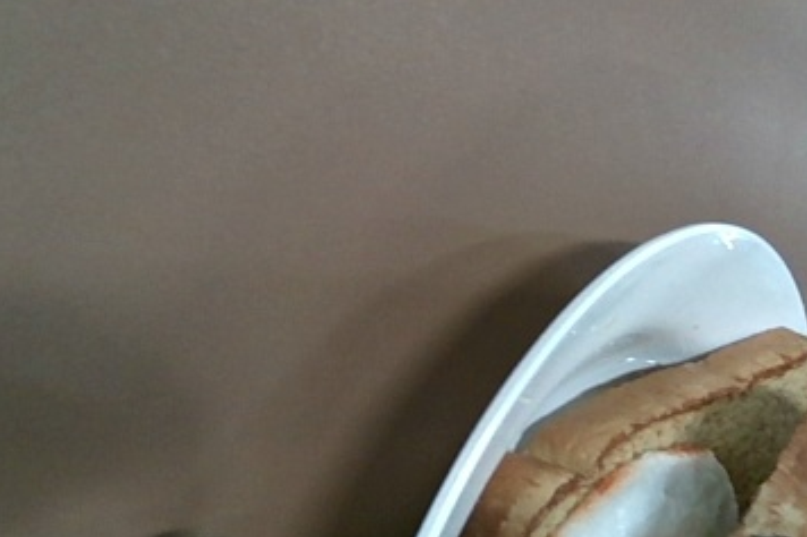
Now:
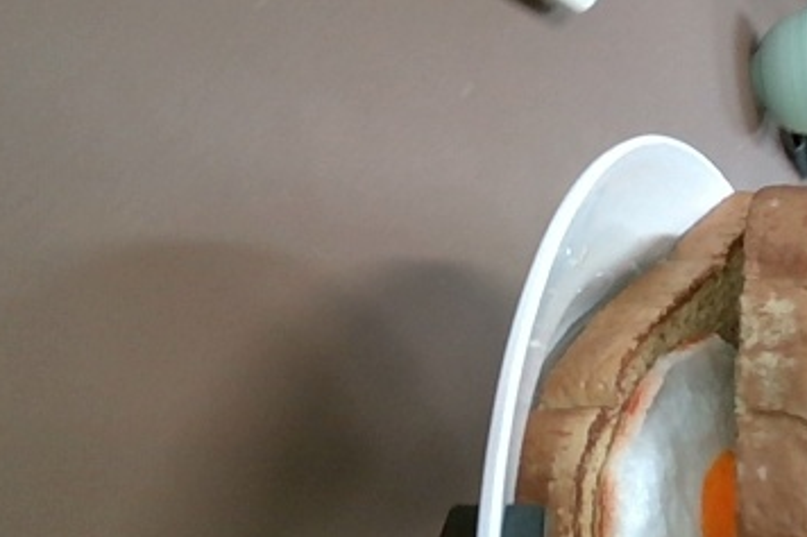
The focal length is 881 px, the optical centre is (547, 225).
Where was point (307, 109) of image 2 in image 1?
out of view
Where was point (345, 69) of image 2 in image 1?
out of view
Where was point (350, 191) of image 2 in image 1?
out of view
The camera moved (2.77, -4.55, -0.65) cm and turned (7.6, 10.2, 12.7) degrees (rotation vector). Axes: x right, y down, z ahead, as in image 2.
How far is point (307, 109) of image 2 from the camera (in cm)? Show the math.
Match in image 1: out of view, so can't triangulate
Estimated depth: about 24.1 cm
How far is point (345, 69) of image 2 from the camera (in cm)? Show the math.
Match in image 1: out of view, so can't triangulate
Estimated depth: about 25.9 cm
